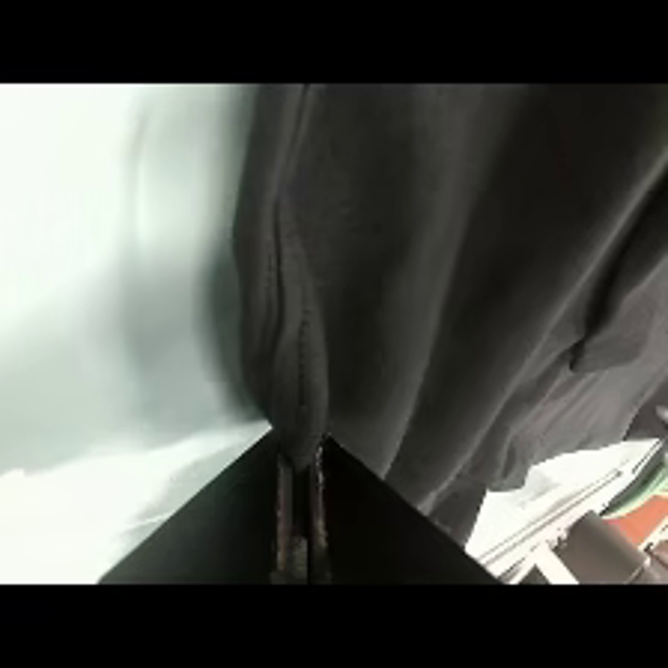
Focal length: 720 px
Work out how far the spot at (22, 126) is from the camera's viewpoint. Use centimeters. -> 9.3 cm
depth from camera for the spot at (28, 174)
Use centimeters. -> 9.7 cm
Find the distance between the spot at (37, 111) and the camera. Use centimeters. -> 9.2 cm
